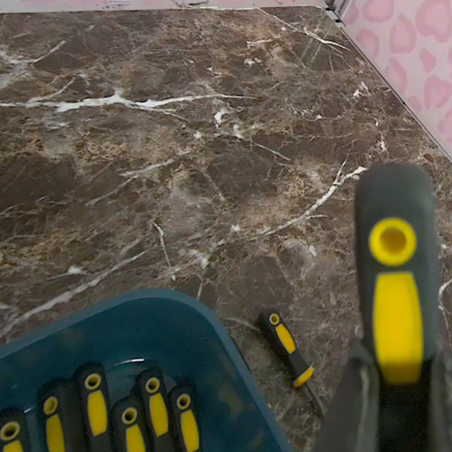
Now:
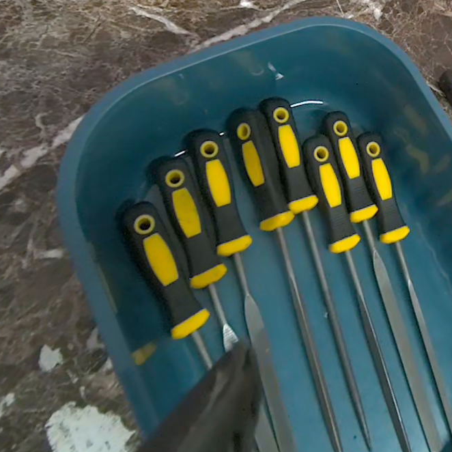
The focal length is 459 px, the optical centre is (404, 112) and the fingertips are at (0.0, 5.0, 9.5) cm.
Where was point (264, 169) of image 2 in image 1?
[66, 442]
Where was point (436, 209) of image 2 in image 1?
out of view
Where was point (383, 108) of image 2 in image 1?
[195, 358]
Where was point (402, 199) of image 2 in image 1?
[209, 449]
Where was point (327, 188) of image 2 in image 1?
[132, 451]
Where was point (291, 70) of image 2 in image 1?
[109, 335]
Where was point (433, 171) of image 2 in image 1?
[243, 413]
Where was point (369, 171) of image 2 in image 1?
[177, 425]
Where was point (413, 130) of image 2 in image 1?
[225, 374]
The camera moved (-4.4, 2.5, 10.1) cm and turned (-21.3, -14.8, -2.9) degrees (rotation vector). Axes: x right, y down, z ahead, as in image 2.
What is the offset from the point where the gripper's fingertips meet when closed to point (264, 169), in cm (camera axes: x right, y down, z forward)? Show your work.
Same point in image 1: (66, 442)
Lens distortion: small, but non-square pixels can throw off triangulation
Estimated depth ≈ 24.1 cm
Right of the camera ≈ -7.3 cm
Down from the camera ≈ 2.8 cm
From the fingertips = (right, down, depth) - fingertips = (-7.3, 2.8, 24.1) - (0.0, 5.0, 9.5) = (-7.3, -2.2, 14.6) cm
Between the fingers? no
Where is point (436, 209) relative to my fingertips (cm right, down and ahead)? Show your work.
Same point in image 1: out of view, so can't triangulate
Estimated depth ≈ 26.1 cm
Right of the camera ≈ 1.8 cm
Down from the camera ≈ 5.2 cm
From the fingertips = (right, down, depth) - fingertips = (1.8, 5.2, 26.1) - (0.0, 5.0, 9.5) = (1.8, 0.2, 16.6) cm
Between the fingers? no
